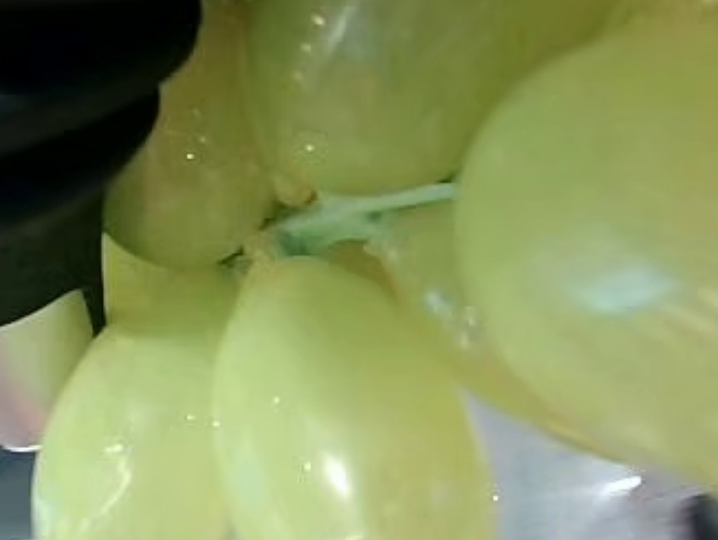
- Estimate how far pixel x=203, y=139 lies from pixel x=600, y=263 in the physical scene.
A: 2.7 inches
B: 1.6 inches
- B
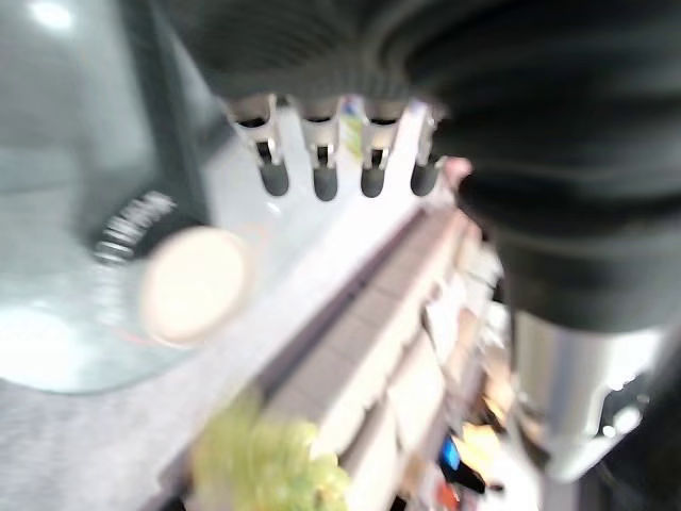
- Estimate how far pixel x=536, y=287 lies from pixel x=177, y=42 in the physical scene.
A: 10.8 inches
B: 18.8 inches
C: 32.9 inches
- B
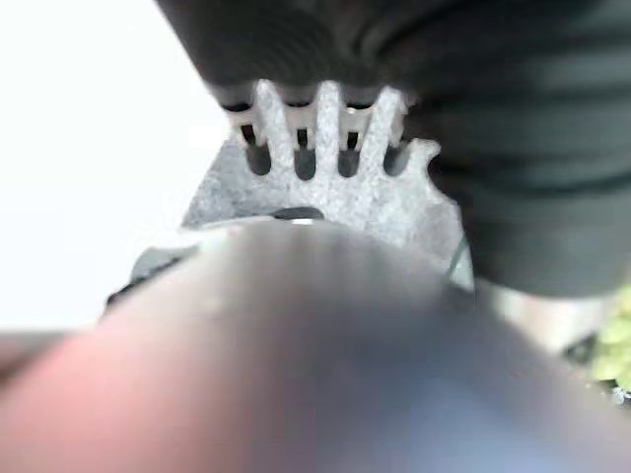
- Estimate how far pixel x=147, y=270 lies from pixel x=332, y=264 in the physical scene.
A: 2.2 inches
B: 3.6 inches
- B
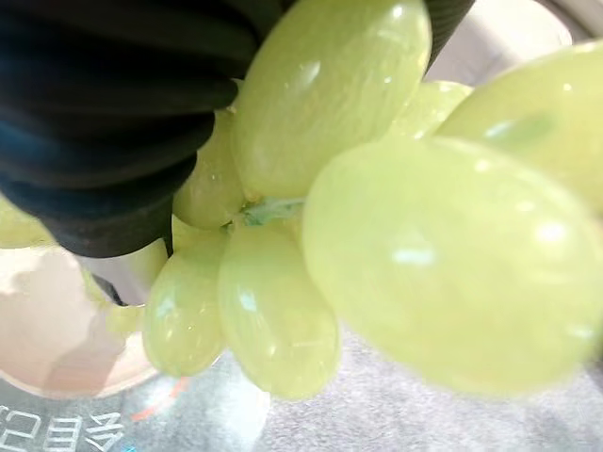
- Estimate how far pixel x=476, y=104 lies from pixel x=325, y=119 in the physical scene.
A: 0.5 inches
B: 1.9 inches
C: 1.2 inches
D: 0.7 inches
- C
